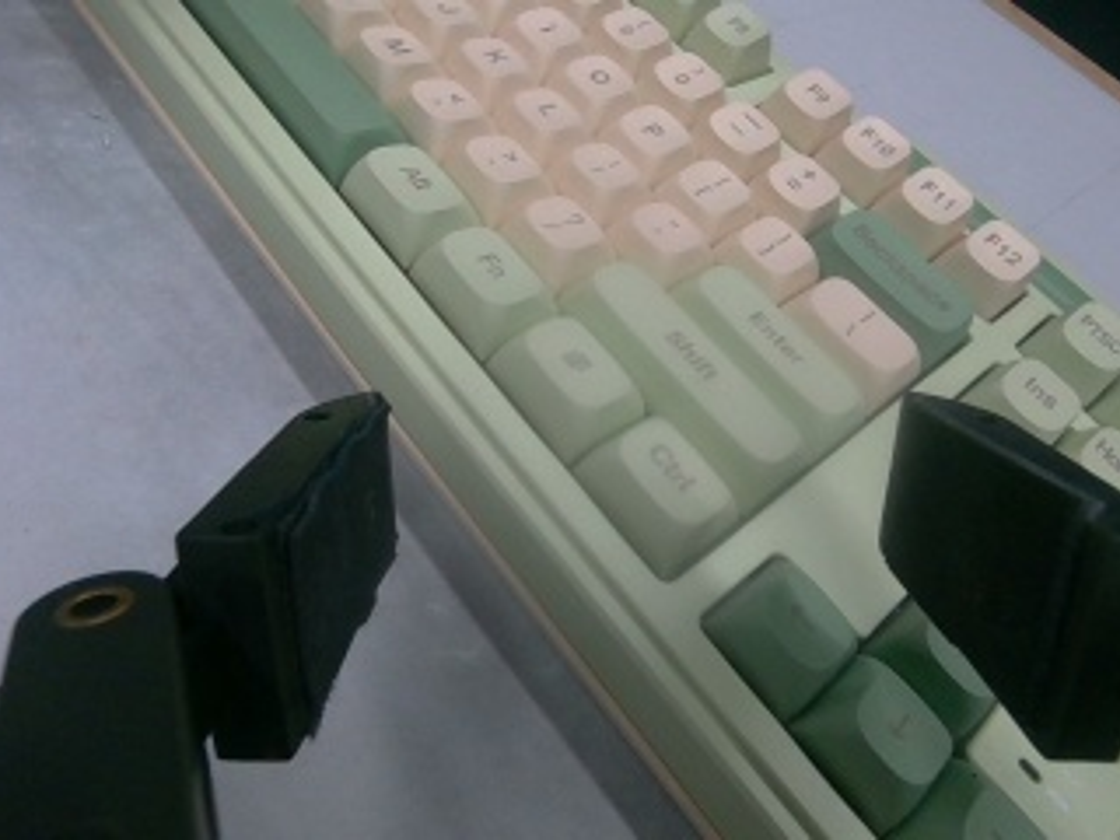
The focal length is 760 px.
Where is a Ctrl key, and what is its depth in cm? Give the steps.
Location: (645, 474)
Endpoints: (614, 437), (706, 548)
Span in pixels = sqrt((706 - 614)^2 + (548 - 437)^2) = 144 px
Actual span ≈ 2.2 cm
Distance from the camera = focal length * actual span / span in pixels = 760 * 2.2 / 144 = 11.6 cm
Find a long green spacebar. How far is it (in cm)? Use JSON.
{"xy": [320, 99], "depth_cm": 14.3}
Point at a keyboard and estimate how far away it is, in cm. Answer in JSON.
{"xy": [638, 260], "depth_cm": 14.6}
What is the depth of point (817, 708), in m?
0.108
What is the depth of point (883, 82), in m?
0.286
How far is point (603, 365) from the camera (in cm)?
12.7
